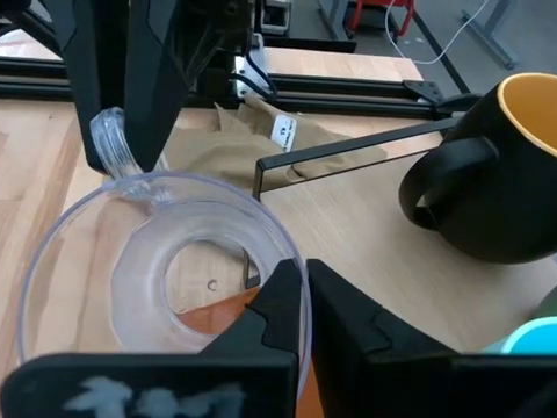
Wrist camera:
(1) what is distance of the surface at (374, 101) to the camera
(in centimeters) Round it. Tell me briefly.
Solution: From where the picture was taken, the surface at (374, 101) is about 60 centimeters away.
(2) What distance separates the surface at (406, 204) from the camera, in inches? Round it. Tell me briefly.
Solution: The surface at (406, 204) is at a depth of 10 inches.
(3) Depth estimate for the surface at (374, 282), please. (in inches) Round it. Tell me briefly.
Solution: The camera sees the surface at (374, 282) at a depth of 10 inches.
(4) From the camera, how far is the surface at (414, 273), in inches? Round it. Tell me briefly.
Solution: From where the picture was taken, the surface at (414, 273) is about 10 inches away.
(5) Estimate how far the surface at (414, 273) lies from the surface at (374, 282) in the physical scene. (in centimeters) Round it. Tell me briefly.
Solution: A string stretched from the surface at (374, 282) to the surface at (414, 273) would measure 3 centimeters.
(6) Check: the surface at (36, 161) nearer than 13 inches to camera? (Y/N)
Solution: N
